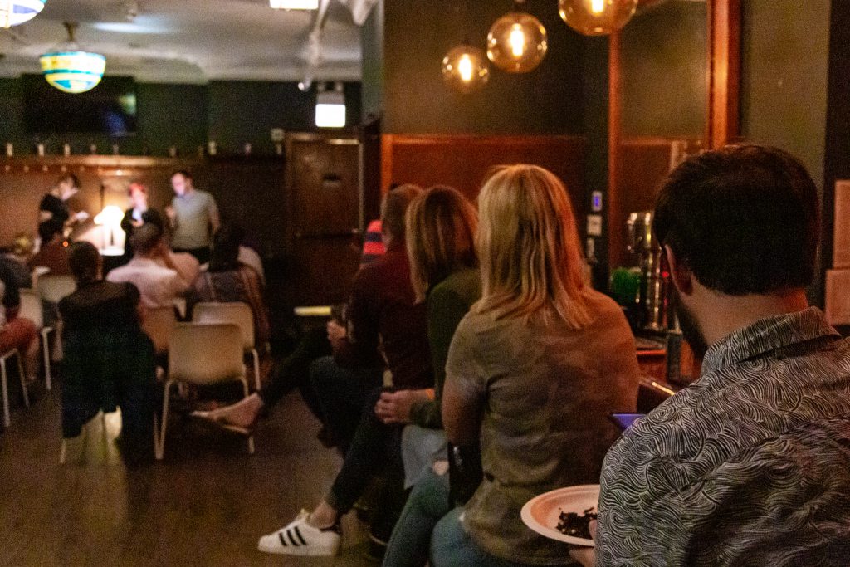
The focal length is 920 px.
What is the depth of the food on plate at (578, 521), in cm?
187.2
